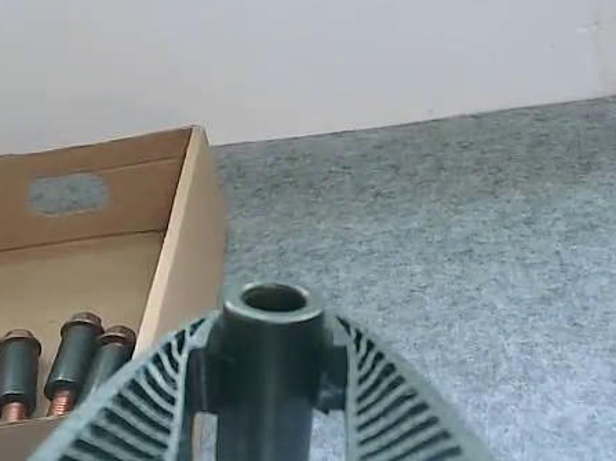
Prompt: Which one's nearer, the spot at (543,66) or the spot at (17,391)? Answer in JSON.
Response: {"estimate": "spot at (17,391)"}

Prompt: the depth at the spot at (131,174)? I need it in cm. Answer in JSON.
Response: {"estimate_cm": 37.4}

Prompt: Next: the spot at (4,343) or the spot at (454,17), which is closer to the camera? Answer in JSON.
Response: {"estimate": "spot at (4,343)"}

Prompt: So how far away from us is the spot at (387,280) in this picture? I need it in cm. Answer in JSON.
Response: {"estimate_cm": 33.2}

